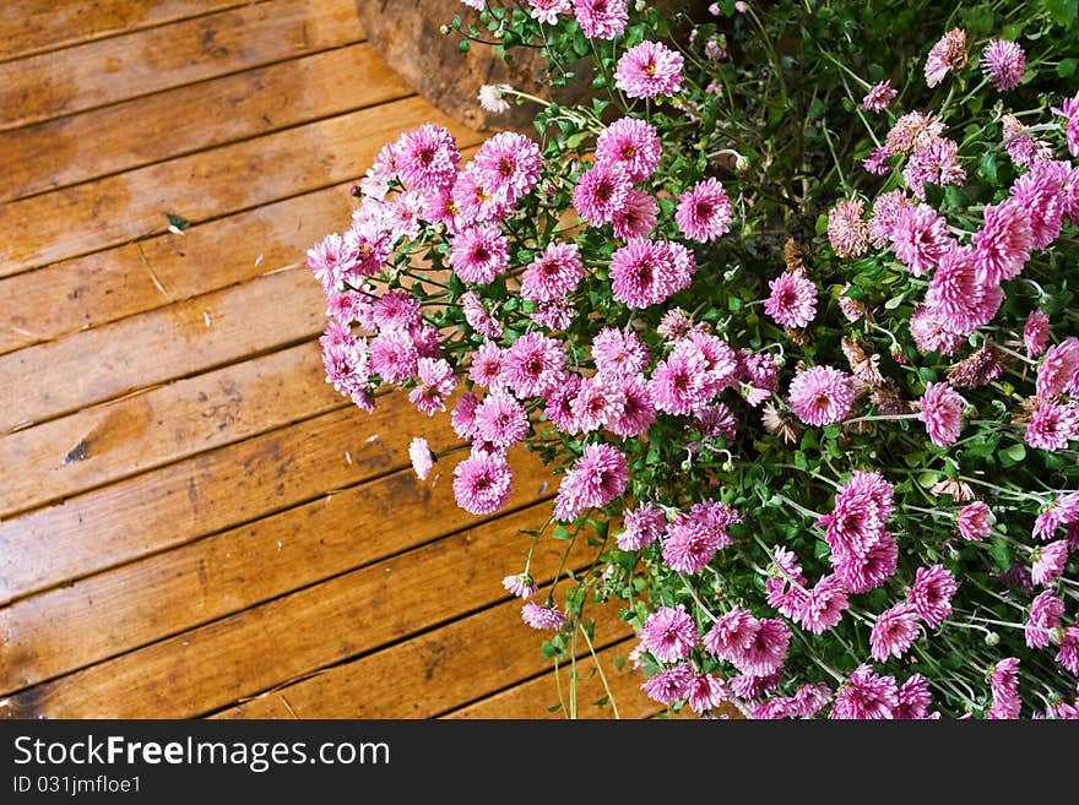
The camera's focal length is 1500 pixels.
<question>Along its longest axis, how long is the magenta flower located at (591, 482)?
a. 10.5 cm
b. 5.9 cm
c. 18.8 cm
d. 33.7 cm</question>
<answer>b</answer>
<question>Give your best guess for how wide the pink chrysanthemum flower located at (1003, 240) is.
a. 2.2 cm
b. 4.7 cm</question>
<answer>b</answer>
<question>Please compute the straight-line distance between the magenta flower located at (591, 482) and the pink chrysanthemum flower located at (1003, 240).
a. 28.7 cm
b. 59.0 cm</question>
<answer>a</answer>
